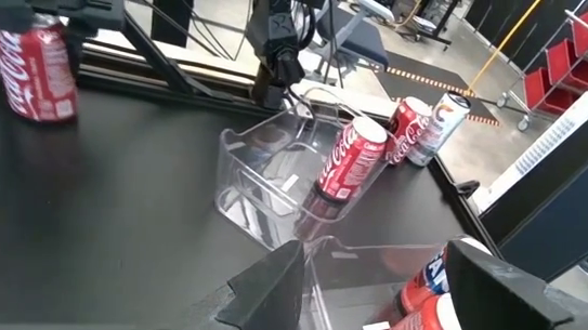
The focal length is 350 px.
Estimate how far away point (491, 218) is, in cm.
187.0
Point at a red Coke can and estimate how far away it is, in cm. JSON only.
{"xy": [407, 123], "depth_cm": 62.7}
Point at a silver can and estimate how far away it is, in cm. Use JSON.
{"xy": [453, 107], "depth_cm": 63.4}
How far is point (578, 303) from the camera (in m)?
0.067
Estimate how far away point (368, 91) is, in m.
2.867
